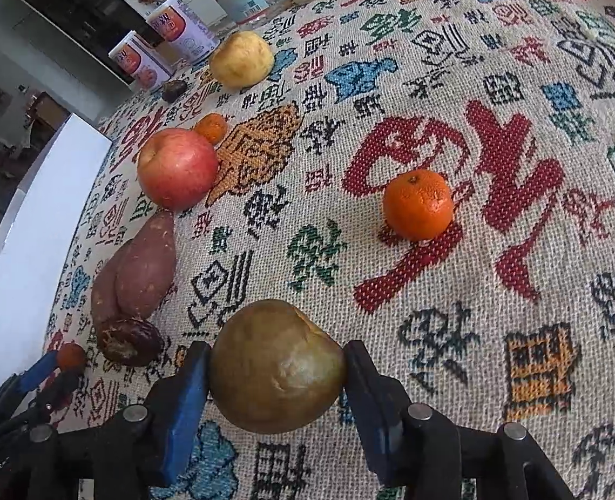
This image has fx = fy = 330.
<question>Find the distance between the spot at pixel (325, 339) and the camera.</question>
<answer>Approximately 105 mm.</answer>
<question>So how far away from us is the spot at pixel (322, 117) in this picture?</question>
<answer>That's 223 mm.</answer>
<question>quick q: the spot at pixel (259, 229) under 90 mm from the cam? True or false?</question>
<answer>False.</answer>
